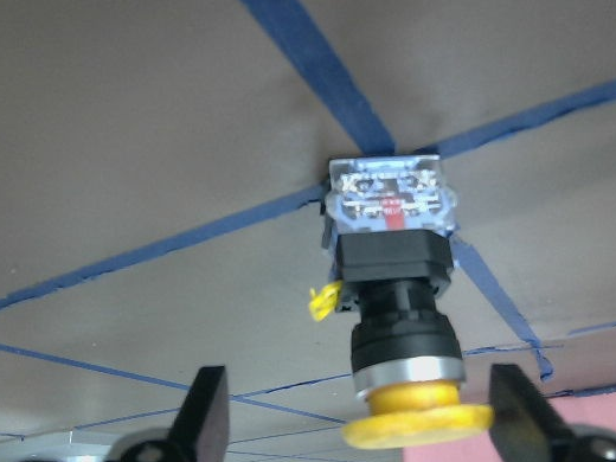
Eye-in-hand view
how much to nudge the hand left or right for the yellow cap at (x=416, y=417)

Right: 1 cm.

